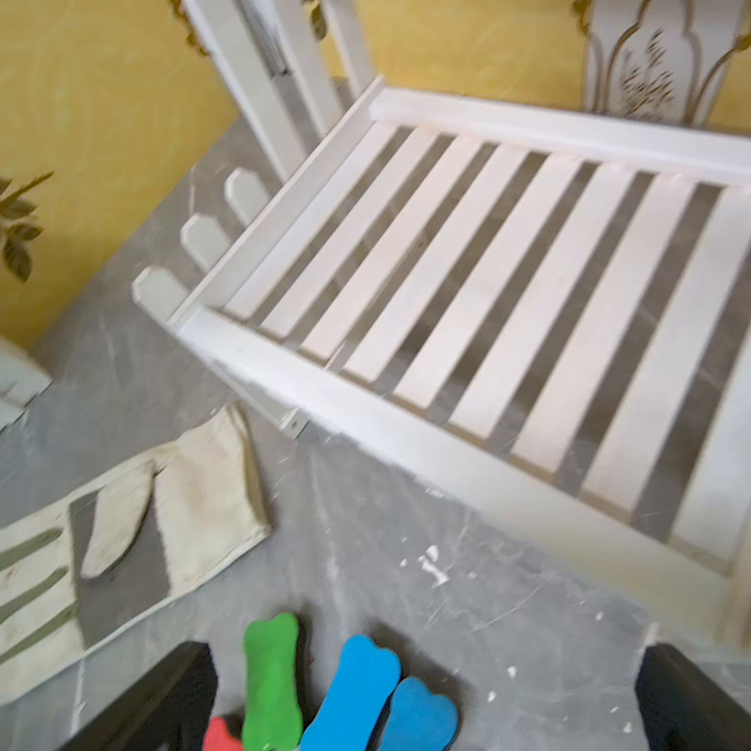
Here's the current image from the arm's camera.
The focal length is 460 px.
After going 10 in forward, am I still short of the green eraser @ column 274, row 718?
no
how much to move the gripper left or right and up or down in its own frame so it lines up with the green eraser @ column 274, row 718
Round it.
left by 3 in, then down by 8 in
